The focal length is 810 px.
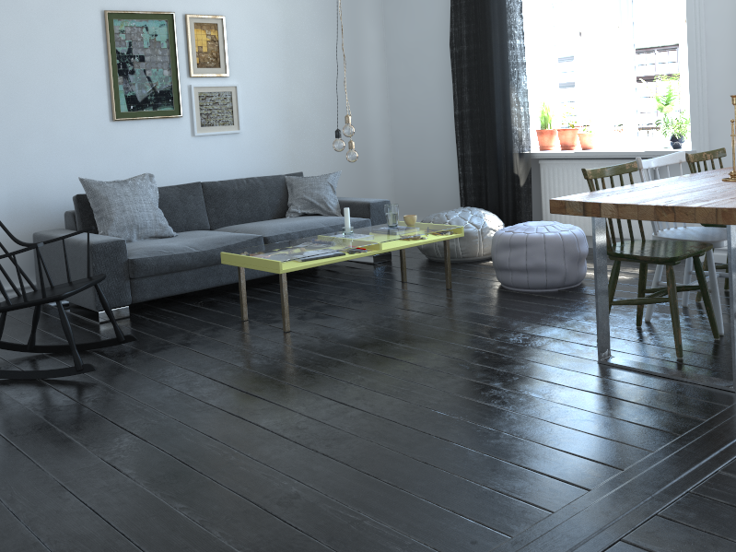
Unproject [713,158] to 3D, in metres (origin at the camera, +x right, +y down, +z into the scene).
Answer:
(1.97, -0.67, 4.52)

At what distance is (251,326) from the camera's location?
182 inches

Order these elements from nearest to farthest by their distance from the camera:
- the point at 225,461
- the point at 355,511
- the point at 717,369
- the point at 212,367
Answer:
the point at 355,511, the point at 225,461, the point at 717,369, the point at 212,367

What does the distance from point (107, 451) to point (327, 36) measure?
16.5ft

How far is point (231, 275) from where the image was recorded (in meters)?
5.47

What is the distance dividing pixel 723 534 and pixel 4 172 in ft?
16.4

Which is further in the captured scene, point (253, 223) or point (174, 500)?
point (253, 223)

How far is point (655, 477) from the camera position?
2452 mm

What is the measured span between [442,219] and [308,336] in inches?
83.2

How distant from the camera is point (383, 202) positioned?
626 cm

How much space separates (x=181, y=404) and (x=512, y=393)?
1.34m

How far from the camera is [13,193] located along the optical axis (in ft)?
18.5

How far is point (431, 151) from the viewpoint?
737 cm

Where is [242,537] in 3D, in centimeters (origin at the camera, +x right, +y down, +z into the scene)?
(-34, 70, 232)

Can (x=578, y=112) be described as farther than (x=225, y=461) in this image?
Yes

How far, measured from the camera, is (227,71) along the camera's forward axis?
6529 millimetres

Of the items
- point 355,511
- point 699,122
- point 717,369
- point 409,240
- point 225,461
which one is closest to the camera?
point 355,511

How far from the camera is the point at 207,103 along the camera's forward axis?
21.2 feet

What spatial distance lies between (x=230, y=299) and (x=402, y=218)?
2.85 meters

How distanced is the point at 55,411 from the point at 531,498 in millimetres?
2029

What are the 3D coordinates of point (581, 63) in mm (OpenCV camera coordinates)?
(1777, -1759, 6521)

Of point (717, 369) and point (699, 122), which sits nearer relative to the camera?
point (717, 369)

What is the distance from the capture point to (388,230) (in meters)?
11.0
